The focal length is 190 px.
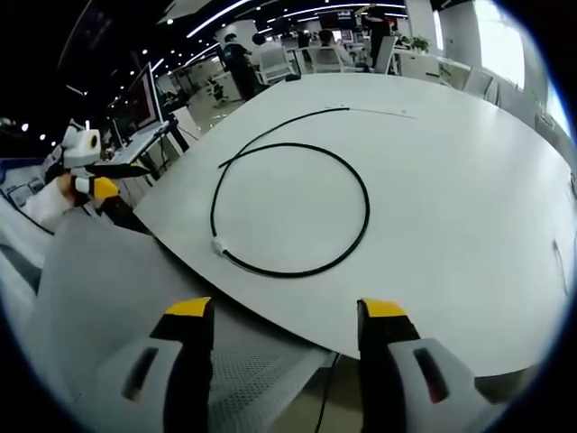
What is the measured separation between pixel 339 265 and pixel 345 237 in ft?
0.137

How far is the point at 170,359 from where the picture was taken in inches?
1.59

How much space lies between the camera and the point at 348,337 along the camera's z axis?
0.563 ft

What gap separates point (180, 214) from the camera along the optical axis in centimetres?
38.4

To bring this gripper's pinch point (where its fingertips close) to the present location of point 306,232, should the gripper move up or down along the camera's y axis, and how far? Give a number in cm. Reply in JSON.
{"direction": "up", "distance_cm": 4.1}

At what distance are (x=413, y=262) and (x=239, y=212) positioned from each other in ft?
0.947

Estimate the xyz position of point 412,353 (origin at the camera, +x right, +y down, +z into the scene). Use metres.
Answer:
(0.041, 0.045, 0.041)

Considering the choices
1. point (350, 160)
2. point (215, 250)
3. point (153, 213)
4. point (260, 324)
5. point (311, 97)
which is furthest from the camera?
point (311, 97)

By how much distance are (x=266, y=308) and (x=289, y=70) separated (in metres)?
3.199

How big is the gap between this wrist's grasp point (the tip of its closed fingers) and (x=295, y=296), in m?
0.100

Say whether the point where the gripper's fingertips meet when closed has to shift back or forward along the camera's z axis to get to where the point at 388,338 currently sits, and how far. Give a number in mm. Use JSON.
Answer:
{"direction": "back", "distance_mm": 71}

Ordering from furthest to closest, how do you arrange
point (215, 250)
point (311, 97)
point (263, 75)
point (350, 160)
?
point (263, 75) > point (311, 97) > point (350, 160) > point (215, 250)

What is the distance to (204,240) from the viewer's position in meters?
0.315

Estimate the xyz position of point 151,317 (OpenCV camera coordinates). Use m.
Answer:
(-0.170, 0.123, 0.165)

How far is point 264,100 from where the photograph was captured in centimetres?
73.6

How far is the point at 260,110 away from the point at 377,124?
1.497 feet

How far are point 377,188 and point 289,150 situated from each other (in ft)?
0.719

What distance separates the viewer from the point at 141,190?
53.76 inches

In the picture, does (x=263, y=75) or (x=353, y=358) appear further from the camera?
(x=263, y=75)

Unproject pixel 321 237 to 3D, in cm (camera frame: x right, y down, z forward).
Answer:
(4.5, 2.8, 26.0)

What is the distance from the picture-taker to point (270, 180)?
363 millimetres

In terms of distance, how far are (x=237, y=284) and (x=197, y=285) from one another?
0.329 feet

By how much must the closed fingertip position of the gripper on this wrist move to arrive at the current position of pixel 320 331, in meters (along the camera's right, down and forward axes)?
(0.031, 0.067, 0.059)

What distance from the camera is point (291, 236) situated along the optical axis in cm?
27.4

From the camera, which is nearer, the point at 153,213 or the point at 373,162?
the point at 373,162

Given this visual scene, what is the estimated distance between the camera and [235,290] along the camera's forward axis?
0.242m

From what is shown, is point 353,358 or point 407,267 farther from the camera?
point 407,267
